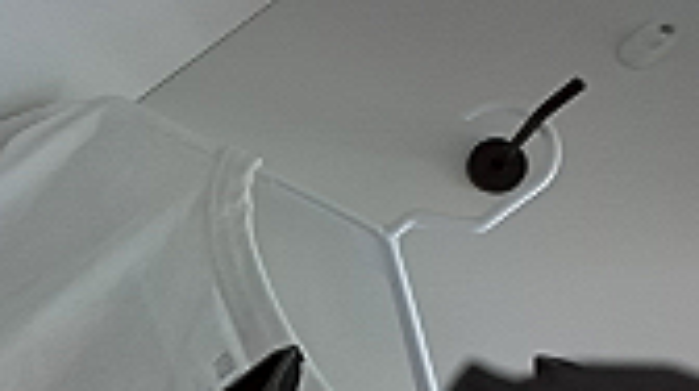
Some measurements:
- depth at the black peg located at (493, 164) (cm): 30.8
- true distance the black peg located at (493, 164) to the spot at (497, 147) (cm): 1.4
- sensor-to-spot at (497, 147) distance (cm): 30.7
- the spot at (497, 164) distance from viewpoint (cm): 30.8
